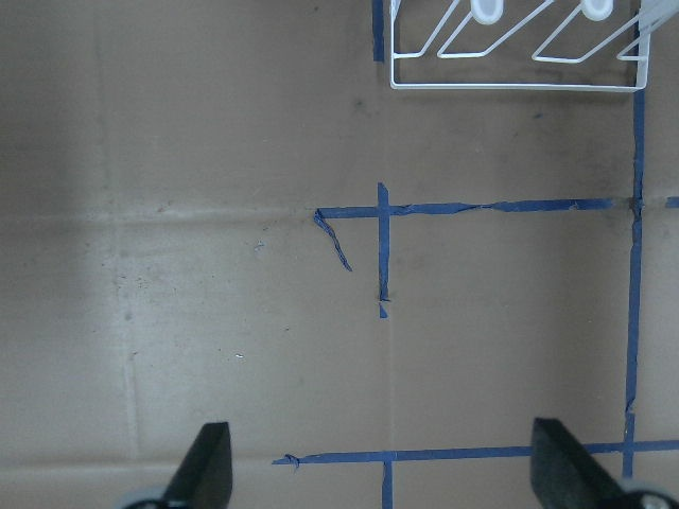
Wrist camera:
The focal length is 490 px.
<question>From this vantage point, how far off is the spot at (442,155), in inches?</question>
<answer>The spot at (442,155) appears at a camera distance of 18.0 in.</answer>
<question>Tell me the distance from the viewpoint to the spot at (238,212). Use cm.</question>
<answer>The spot at (238,212) has a depth from the camera of 46.0 cm.</answer>
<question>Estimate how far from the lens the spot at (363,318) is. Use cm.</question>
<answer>In camera coordinates, the spot at (363,318) has a depth of 47.2 cm.</answer>
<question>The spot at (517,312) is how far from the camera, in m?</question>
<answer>The range from the camera to the spot at (517,312) is 0.473 m.</answer>
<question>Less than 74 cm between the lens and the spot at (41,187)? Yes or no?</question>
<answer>Yes</answer>
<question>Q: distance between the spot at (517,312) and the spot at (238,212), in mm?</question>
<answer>As the crow flies, the spot at (517,312) to the spot at (238,212) is 281 mm.</answer>
